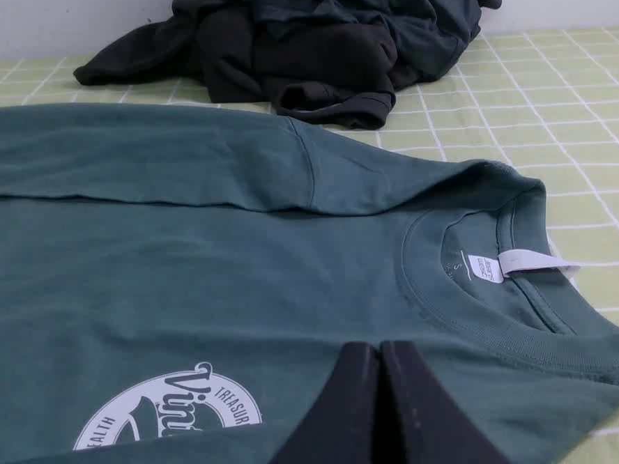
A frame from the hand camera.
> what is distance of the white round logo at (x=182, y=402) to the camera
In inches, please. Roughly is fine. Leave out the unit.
12
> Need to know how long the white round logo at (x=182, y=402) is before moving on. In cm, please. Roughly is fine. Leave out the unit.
7
